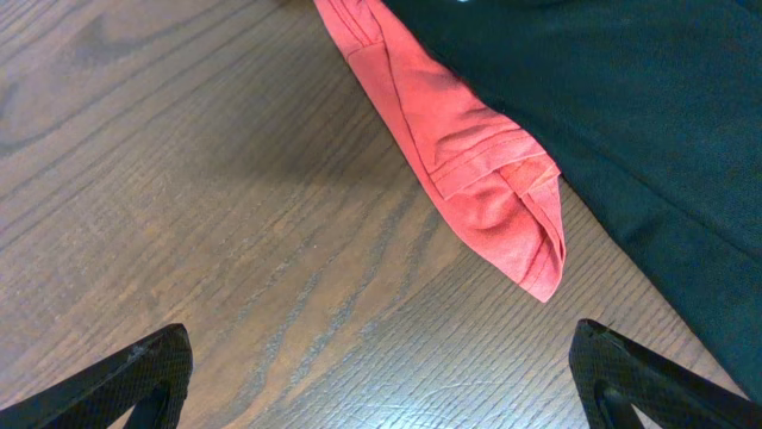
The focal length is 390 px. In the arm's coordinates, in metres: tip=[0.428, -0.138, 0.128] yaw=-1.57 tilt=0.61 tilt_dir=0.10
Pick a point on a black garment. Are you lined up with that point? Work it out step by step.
Black garment: at (625, 76)
Where the gripper would land if it went straight down: (394, 312)
Error right in the image ≈ 0.138 m
Error up in the image ≈ 0.137 m
Image right, in the arm's axes = (cos(yaw), sin(yaw)) = (cos(-1.57), sin(-1.57)) = (0.001, -1.000)
Image up, in the arm's axes = (-sin(yaw), cos(yaw)) = (1.000, 0.001)
Move = error right × image right + error up × image up = 0.138 × (0.001, -1.000) + 0.137 × (1.000, 0.001) = (0.137, -0.138) m
New position = tip + move = (0.428, -0.138) + (0.137, -0.138) = (0.565, -0.276) m
Length of the move = √(0.137² + (-0.138)²) = 0.194 m
Lined up (within 0.02 m)? 0.194 ≥ 0.02, so no
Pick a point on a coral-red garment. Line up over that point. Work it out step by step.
Coral-red garment: at (485, 171)
Where the gripper would land if it went straight down: (394, 312)
Error right in the image ≈ 0.051 m
Error up in the image ≈ 0.078 m
Image right, in the arm's axes = (cos(yaw), sin(yaw)) = (cos(-1.57), sin(-1.57)) = (0.001, -1.000)
Image up, in the arm's axes = (-sin(yaw), cos(yaw)) = (1.000, 0.001)
Move = error right × image right + error up × image up = 0.051 × (0.001, -1.000) + 0.078 × (1.000, 0.001) = (0.078, -0.051) m
New position = tip + move = (0.428, -0.138) + (0.078, -0.051) = (0.506, -0.189) m
Length of the move = √(0.078² + (-0.051)²) = 0.093 m
Lined up already (within 0.02 m)? 0.093 ≥ 0.02, so no
